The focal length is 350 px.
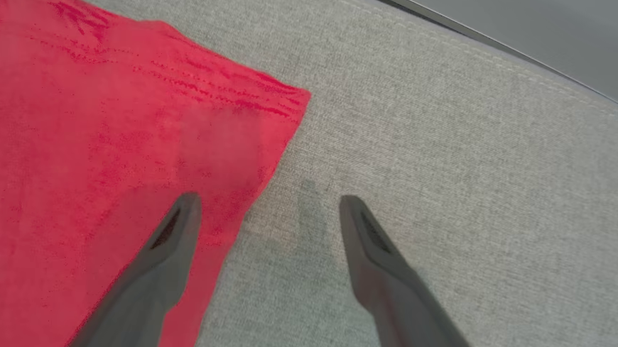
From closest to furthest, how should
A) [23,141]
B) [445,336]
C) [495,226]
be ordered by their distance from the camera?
[445,336] < [23,141] < [495,226]

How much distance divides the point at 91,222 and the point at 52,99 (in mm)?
55

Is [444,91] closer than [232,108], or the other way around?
[232,108]

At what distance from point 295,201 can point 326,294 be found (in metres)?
0.045

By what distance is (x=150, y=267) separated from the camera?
0.075 metres

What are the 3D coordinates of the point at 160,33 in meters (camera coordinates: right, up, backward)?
(-0.066, 0.063, -0.148)

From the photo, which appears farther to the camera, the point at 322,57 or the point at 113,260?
the point at 322,57

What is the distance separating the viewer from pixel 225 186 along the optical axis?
0.497 ft

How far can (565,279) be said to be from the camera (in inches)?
7.67

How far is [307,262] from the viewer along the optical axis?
159 mm

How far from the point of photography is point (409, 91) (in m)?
0.182

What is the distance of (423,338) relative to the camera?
69 millimetres

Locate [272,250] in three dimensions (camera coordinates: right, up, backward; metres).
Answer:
(-0.016, -0.034, -0.155)

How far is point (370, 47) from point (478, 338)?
0.494 feet

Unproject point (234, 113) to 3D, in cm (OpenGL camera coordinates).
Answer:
(-3.3, 2.7, -15.4)

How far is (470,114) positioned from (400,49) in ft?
0.159

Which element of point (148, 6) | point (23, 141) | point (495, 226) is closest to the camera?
point (23, 141)

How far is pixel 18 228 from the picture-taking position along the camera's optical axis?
12.7cm

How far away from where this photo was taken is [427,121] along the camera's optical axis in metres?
0.182

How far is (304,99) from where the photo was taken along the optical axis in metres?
0.165

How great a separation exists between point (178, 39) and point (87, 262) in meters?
0.106

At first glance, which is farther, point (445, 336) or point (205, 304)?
point (205, 304)

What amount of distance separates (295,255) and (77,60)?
0.422ft
